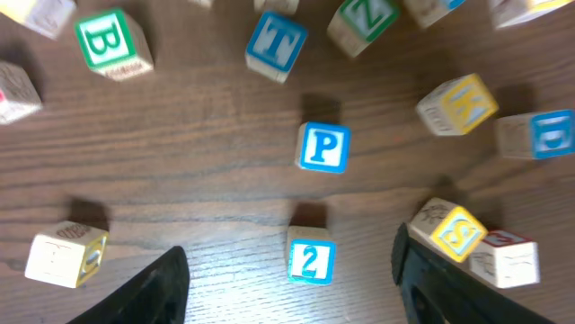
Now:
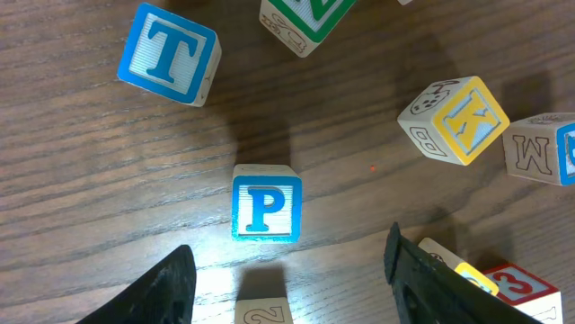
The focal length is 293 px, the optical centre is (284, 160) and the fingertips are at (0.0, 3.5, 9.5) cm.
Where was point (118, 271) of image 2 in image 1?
[208, 191]
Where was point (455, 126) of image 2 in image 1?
[457, 106]
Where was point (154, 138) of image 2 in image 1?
[249, 100]
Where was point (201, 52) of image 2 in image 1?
[296, 43]
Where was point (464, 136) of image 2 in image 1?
[463, 114]
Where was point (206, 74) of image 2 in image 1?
[296, 57]
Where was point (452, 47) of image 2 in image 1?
[459, 59]
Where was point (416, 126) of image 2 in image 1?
[429, 108]
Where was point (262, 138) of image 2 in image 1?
[321, 108]
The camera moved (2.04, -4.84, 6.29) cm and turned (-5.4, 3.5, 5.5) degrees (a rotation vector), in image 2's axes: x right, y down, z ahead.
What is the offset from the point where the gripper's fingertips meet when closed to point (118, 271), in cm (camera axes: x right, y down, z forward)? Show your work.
Same point in image 1: (208, 191)
Lens distortion: small
Corrected for the turn = (208, 191) rotated by (5.4, -3.5, -5.5) degrees = (191, 172)
Parallax in y = 172 - 271 = -99 px
Pixels from centre = 172 - 160 = 12 px
Depth = (focal length · move down - pixels from centre · move ahead) / parallax = (293 · (-4.84) - 12 · 6.29) / (-99) = (-1418.12 - 75.48) / (-99) = -1493.6 / (-99) = 15.1 cm
Right of the camera ≈ -8.7 cm
Down from the camera ≈ 5.8 cm
From the fingertips = (right, down, depth) - fingertips = (-8.7, 5.8, 15.1) - (0.0, 3.5, 9.5) = (-8.7, 2.3, 5.6) cm
Would closing now pinch that exact spot? no
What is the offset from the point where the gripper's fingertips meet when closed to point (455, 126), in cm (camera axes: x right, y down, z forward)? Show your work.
Same point in image 1: (457, 106)
Lens distortion: small
Corrected for the turn = (457, 106) rotated by (5.4, -3.5, -5.5) degrees = (430, 64)
Parallax in y = 64 - 126 = -62 px
Pixels from centre = 64 - 160 = -96 px
Depth = (focal length · move down - pixels from centre · move ahead) / parallax = (293 · (-4.84) - (-96) · 6.29) / (-62) = (-1418.12 - (-603.84)) / (-62) = -814.28 / (-62) = 13.1 cm
Right of the camera = (x - centre x) · depth / focal length = (455 - 284) · 13.1 / 293 = 7.6 cm
Down from the camera = (y - centre y) · depth / focal length = (126 - 160) · 13.1 / 293 = -1.5 cm
From the fingertips = (right, down, depth) - fingertips = (7.6, -1.5, 13.1) - (0.0, 3.5, 9.5) = (7.6, -5.0, 3.6) cm
Would closing now pinch that exact spot? no
